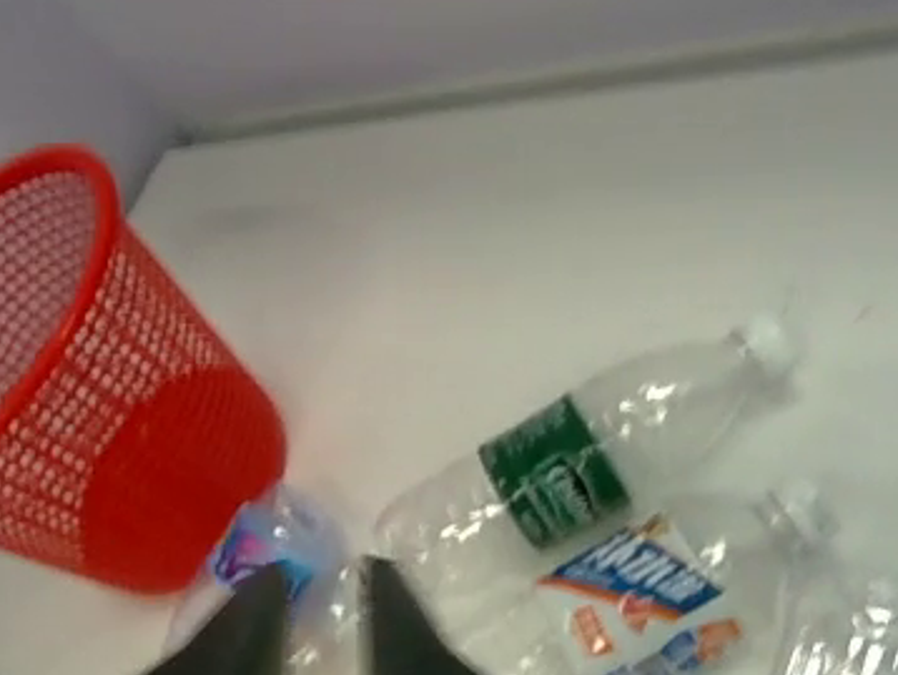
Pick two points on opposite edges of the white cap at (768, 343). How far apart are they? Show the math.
True size ≈ 3.1 cm
Edge pixels: (750, 321), (792, 371)
Apparent size = √((792 - 750)² + (371 - 321)²) = 65 px
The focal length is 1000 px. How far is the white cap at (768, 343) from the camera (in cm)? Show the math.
Distance = focal length · true size / apparent size = 1000 · 3.1 / 65 = 47.7 cm
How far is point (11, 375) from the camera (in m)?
0.686
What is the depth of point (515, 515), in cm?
48.9
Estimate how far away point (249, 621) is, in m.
0.114
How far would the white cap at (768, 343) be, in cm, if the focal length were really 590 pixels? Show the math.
Distance = focal length · true size / apparent size = 590 · 3.1 / 65 = 28.1 cm
